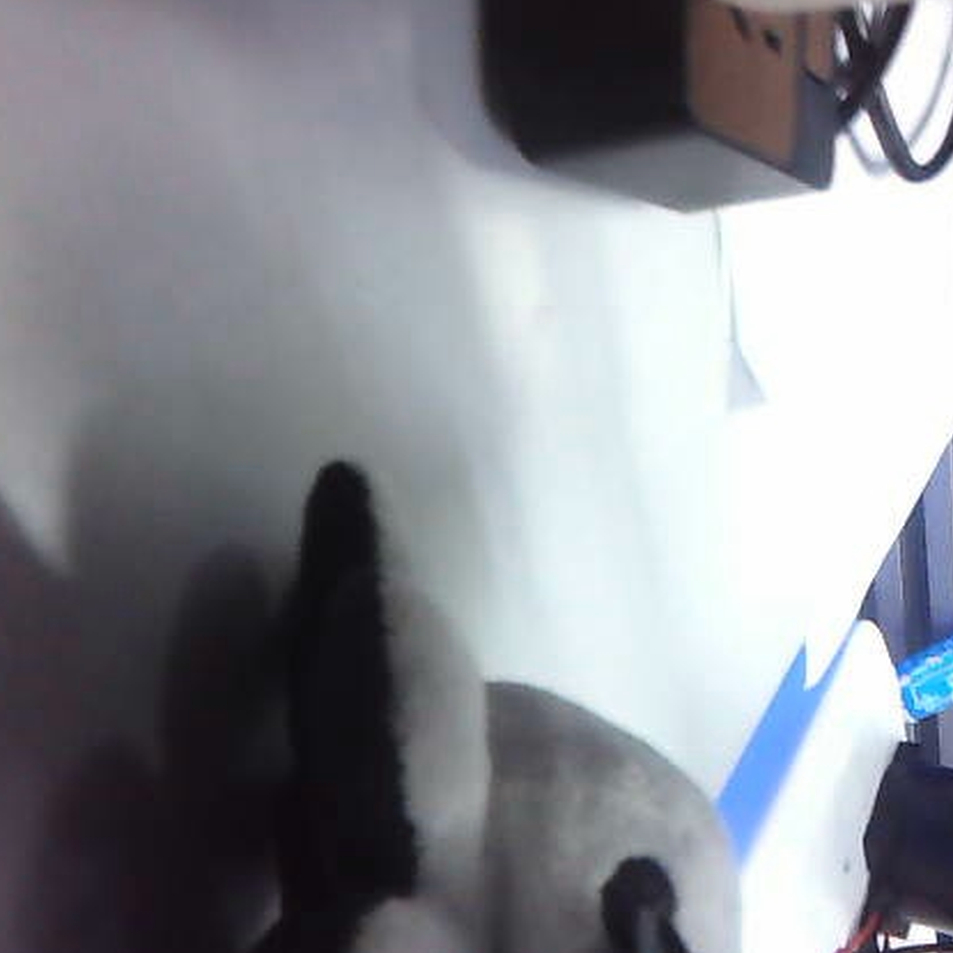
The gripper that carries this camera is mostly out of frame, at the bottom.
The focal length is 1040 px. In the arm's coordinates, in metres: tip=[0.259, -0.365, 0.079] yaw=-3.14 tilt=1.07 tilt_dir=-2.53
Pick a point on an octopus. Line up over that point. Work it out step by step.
Octopus: pixel (582, 878)
Spot straight below the gripper: (444, 918)
Error right in the image ≈ 0.017 m
Error up in the image ≈ 0.000 m
Image right, in the arm's axes = (cos(yaw), sin(yaw)) = (cos(-3.14), sin(-3.14)) = (-1.000, -0.002)
Image up, in the arm's axes = (-sin(yaw), cos(yaw)) = (0.002, -1.000)
Move = error right × image right + error up × image up = 0.017 × (-1.000, -0.002) + 0.000 × (0.002, -1.000) = (-0.017, 0.000) m
Target = tip + move = (0.259, -0.365) + (-0.017, 0.000) = (0.242, -0.365) m
Length of the move = √((-0.017)² + 0.000²) = 0.017 m
Lined up before moving (within 0.02 m)? 0.017 < 0.02, so yes
